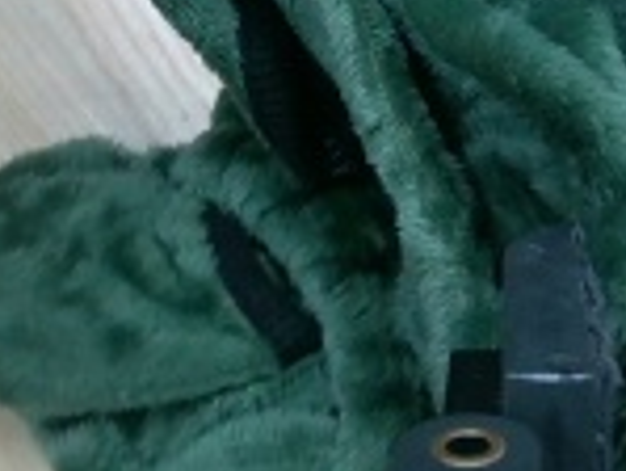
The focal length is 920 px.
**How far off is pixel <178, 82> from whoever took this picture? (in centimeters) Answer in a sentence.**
In this image, the depth of pixel <178, 82> is roughly 25.2 centimeters.

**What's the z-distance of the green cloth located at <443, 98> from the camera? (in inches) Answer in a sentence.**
The green cloth located at <443, 98> appears at a camera distance of 4.5 inches.

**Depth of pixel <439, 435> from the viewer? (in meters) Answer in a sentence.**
From the viewpoint of this photo, pixel <439, 435> is 0.069 meters away.

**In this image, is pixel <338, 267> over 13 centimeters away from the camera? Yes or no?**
yes

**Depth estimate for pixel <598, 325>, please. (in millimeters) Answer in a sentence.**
The estimated depth of pixel <598, 325> from the camera is 81 millimeters.

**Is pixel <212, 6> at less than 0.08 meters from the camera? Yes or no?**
no

